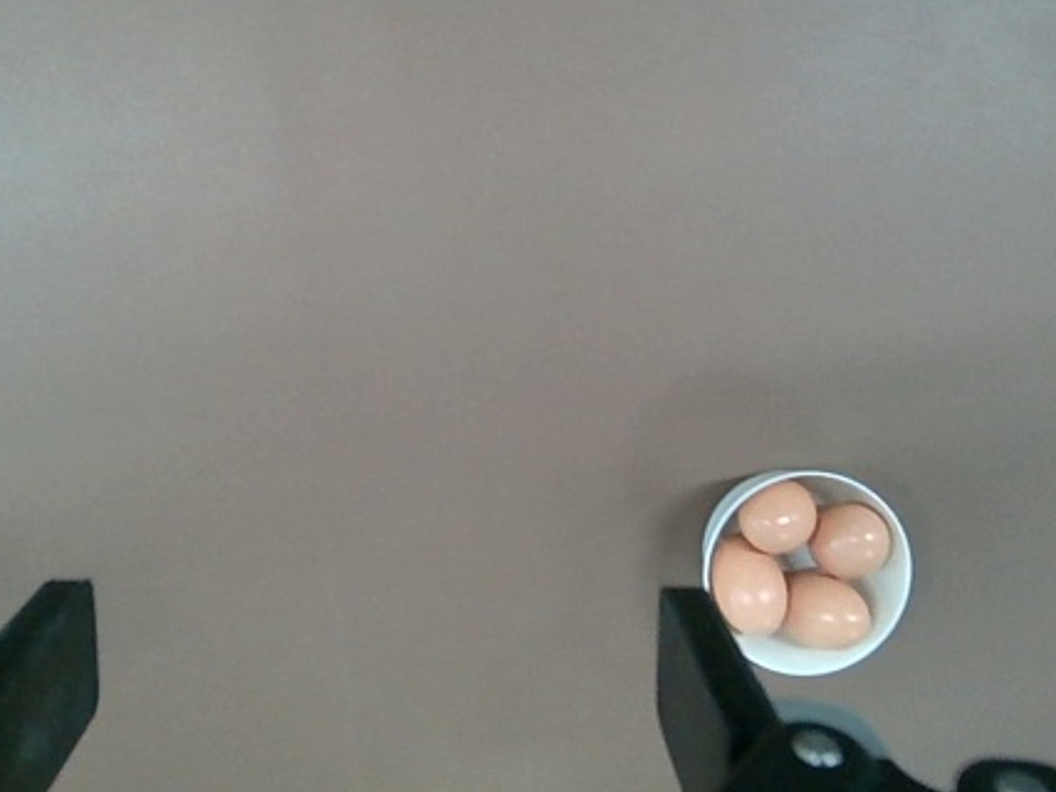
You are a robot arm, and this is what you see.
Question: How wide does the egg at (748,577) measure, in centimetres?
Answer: roughly 3.9 cm

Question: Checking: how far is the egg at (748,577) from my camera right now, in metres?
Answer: roughly 0.537 m

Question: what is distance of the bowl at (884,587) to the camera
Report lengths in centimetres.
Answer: roughly 54.8 cm

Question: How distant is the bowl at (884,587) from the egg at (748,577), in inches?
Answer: roughly 3.3 in

